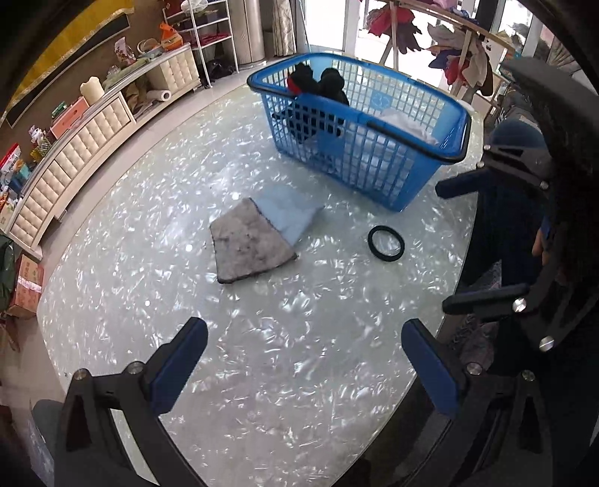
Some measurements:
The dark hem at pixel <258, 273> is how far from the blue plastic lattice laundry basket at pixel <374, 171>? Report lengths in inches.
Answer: About 6.7 in.
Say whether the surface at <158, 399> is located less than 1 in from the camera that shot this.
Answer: no
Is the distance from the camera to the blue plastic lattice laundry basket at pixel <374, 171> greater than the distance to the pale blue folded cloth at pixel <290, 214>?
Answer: no
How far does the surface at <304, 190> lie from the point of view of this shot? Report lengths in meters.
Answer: 0.300 m or so.
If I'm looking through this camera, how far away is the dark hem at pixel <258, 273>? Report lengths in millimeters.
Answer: Its depth is about 246 mm.
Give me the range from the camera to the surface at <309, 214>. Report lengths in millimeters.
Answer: I'd say 265 mm.
